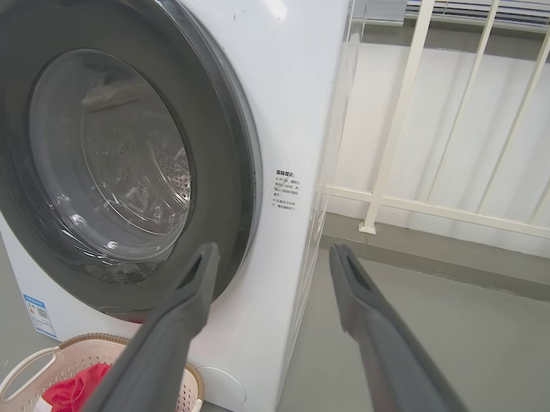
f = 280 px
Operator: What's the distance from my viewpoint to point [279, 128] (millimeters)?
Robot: It's 323 millimeters away.
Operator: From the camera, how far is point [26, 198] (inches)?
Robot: Roughly 17.6 inches.
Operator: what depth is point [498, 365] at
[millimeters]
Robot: 728 millimeters or so.
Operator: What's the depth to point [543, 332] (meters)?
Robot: Approximately 0.877 meters.
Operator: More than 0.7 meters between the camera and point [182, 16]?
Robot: no
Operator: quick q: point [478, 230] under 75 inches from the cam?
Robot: yes
